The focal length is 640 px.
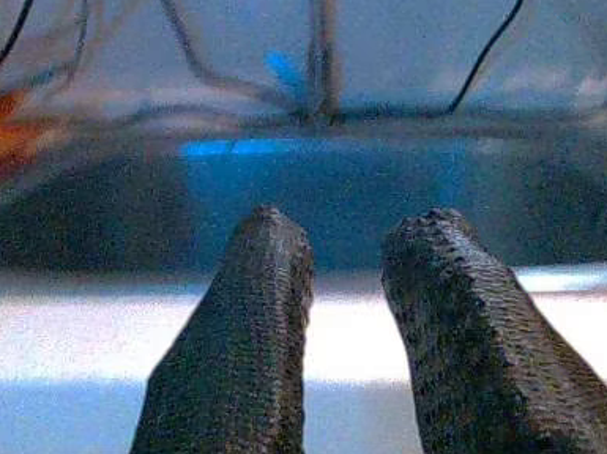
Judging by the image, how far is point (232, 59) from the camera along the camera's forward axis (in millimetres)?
683

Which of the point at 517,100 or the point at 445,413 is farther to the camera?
the point at 517,100

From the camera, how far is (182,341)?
7.1 cm

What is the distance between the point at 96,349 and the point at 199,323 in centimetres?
17.1

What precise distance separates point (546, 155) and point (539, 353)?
1.737 feet

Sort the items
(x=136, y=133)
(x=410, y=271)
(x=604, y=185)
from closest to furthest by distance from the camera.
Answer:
(x=410, y=271) → (x=604, y=185) → (x=136, y=133)

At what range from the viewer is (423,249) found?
8.8cm

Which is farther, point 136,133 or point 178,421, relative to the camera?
point 136,133

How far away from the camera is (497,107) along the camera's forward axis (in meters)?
0.69

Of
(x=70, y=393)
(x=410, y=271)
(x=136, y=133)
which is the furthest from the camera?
(x=136, y=133)

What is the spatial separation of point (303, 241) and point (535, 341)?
0.121 feet

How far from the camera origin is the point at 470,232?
9.3cm

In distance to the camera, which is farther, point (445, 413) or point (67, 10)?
point (67, 10)

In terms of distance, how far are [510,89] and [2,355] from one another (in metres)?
0.60

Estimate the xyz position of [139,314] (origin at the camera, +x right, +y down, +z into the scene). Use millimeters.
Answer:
(-66, 35, 252)

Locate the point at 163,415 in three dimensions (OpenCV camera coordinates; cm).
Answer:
(-1.4, 1.9, 6.4)

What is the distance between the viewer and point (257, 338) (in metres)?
0.07

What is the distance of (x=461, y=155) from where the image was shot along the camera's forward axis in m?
0.60

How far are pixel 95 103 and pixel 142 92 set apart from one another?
0.187ft

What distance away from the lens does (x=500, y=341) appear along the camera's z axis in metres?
0.07

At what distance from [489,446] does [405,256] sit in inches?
1.31

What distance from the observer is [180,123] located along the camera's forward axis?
0.70m

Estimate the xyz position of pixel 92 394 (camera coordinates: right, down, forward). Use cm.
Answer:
(-7.1, 5.6, 21.2)
